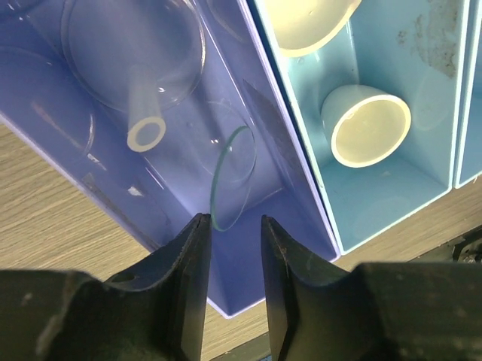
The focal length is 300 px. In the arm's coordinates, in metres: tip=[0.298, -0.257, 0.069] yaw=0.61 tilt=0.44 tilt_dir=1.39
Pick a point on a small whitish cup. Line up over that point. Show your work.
Small whitish cup: pixel (367, 120)
Going straight down, the gripper lands at: (209, 168)
Error right in the image ≈ 0.083 m
Error up in the image ≈ 0.036 m
Image right, in the arm's axes = (cos(yaw), sin(yaw)) = (cos(0.61), sin(0.61)) = (0.820, 0.573)
Image up, in the arm's axes = (-sin(yaw), cos(yaw)) = (-0.573, 0.820)
Move = error right * image right + error up * image up = 0.083 * (0.820, 0.573) + 0.036 * (-0.573, 0.820) = (0.047, 0.077) m
Target = tip + move = (0.298, -0.257) + (0.047, 0.077) = (0.345, -0.180) m
Length of the move = sqrt(0.047^2 + 0.077^2) = 0.090 m
Already lined up (within 0.02 m)? 0.090 >= 0.02, so no
